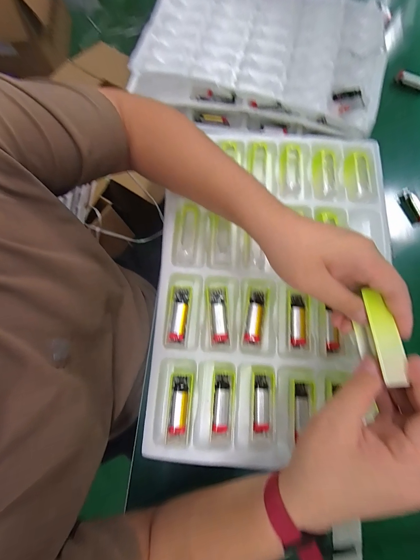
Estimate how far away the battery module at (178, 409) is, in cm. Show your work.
Opposite edges: (182, 375), (176, 436)
Physical span ≈ 7.5 cm
Span in the image = sqrt((182 - 176)^2 + (436 - 375)^2) = 61 px
Focal length ≈ 250 px
Distance from the camera = focal length * physical span / span in the image = 250 * 7.5 / 61 = 30.7 cm
